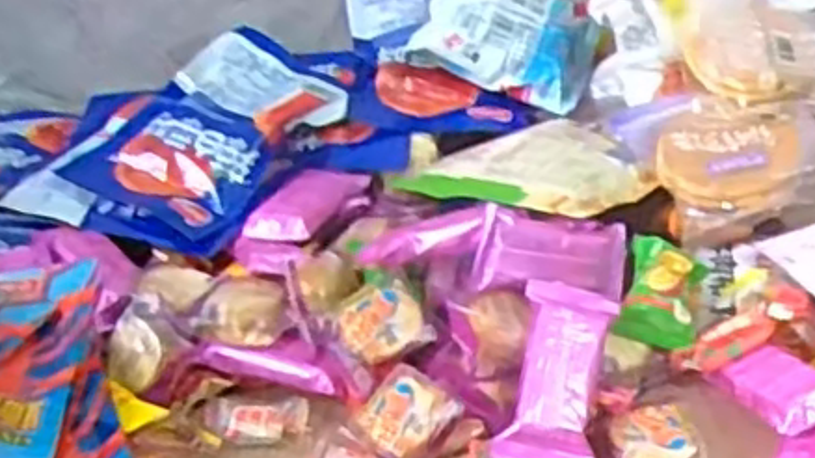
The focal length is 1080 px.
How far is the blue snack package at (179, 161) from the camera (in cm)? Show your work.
Edge pixels: (83, 153), (220, 250)
Real size ≈ 10.6 cm
Size in pixels = √((220 − 83)² + (250 − 153)²) = 168 px
Depth = focal length × real size ÷ size in pixels = 1080 × 10.6 ÷ 168 = 68.1 cm
